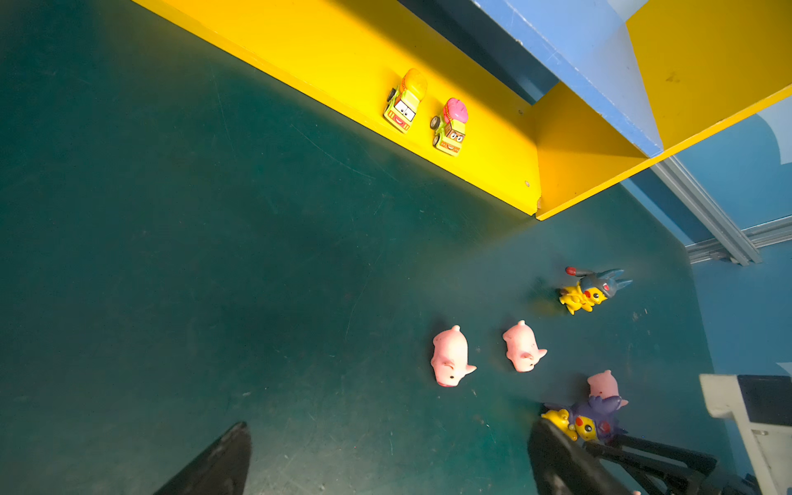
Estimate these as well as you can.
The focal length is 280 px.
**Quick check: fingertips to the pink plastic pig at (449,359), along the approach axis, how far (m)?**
0.116 m.

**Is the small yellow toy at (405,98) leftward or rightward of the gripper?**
Right.

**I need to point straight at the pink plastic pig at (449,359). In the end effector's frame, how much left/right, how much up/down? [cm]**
5.0 cm right / 8.3 cm down.

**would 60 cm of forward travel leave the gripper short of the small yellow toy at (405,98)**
No.

